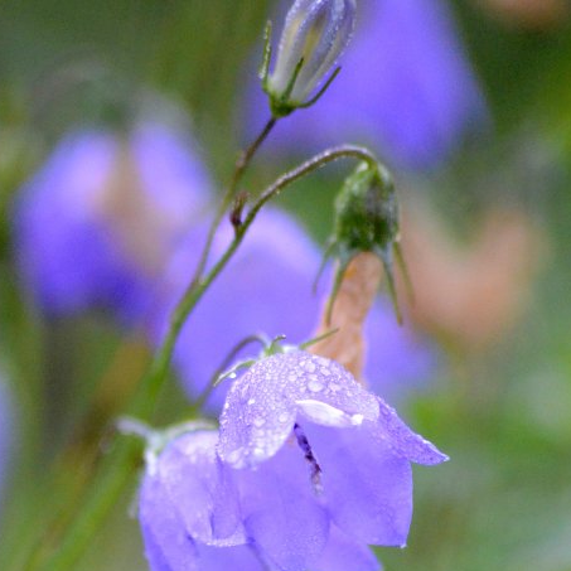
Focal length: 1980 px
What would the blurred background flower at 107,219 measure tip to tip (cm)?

2.2

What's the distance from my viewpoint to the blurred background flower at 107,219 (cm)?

19.3

